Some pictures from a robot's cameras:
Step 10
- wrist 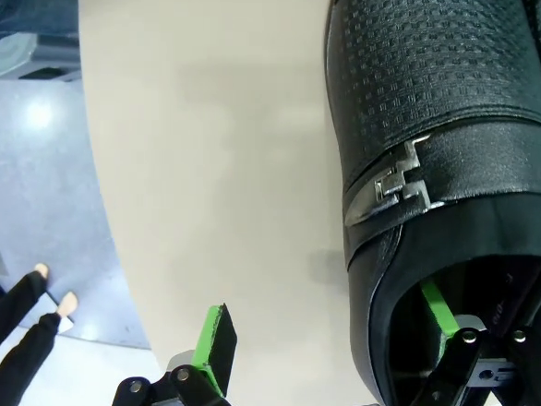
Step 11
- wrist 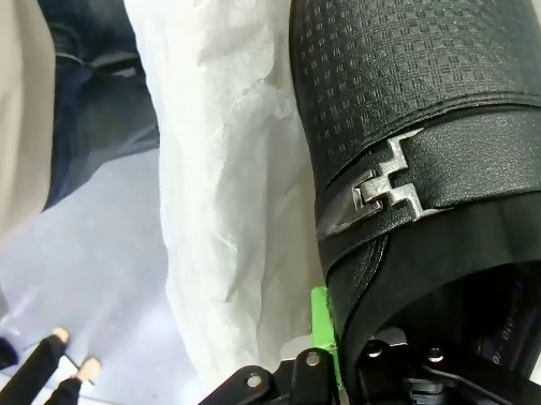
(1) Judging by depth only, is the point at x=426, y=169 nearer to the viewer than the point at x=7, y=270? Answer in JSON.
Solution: {"result": true}
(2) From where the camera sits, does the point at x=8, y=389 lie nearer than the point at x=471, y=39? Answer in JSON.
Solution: {"result": false}
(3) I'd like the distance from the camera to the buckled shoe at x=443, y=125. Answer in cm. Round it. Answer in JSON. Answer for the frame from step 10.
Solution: {"result_cm": 9}
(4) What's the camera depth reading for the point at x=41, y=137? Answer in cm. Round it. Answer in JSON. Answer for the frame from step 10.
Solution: {"result_cm": 112}
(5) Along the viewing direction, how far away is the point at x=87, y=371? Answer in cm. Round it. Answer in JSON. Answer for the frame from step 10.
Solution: {"result_cm": 153}
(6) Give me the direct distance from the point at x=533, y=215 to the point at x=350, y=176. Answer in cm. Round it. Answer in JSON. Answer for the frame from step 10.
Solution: {"result_cm": 7}
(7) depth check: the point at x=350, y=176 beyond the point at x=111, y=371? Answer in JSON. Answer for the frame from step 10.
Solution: {"result": false}
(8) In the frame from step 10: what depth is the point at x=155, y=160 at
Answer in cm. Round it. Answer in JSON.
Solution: {"result_cm": 17}
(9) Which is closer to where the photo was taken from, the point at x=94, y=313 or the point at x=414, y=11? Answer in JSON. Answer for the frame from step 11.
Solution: {"result": "point at x=414, y=11"}
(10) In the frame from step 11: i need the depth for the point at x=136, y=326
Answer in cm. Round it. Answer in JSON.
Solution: {"result_cm": 147}
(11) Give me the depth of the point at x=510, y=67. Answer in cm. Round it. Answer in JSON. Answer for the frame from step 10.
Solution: {"result_cm": 8}
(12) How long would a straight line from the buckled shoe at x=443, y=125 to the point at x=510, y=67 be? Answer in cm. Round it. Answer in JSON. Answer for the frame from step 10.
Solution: {"result_cm": 4}
